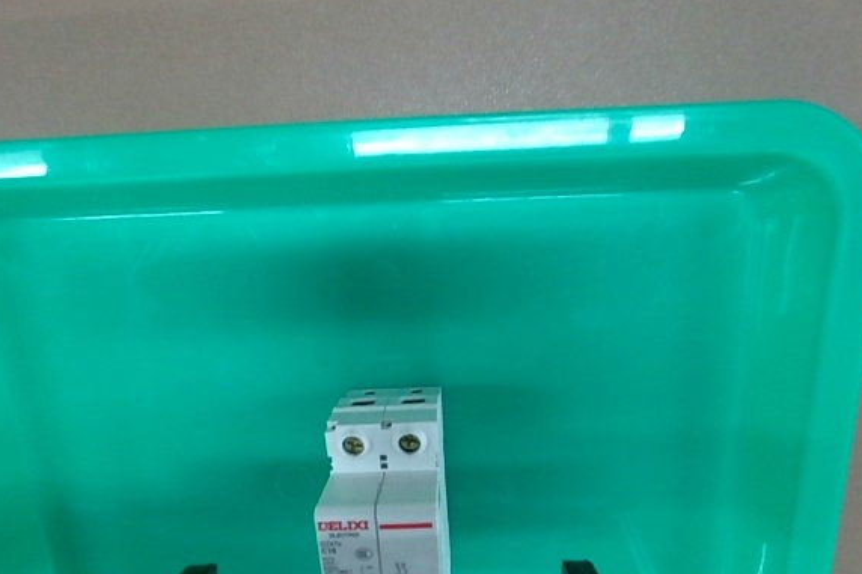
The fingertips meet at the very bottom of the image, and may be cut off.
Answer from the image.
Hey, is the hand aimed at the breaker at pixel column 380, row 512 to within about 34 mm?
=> Yes
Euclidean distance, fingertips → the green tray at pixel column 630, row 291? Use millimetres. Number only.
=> 126
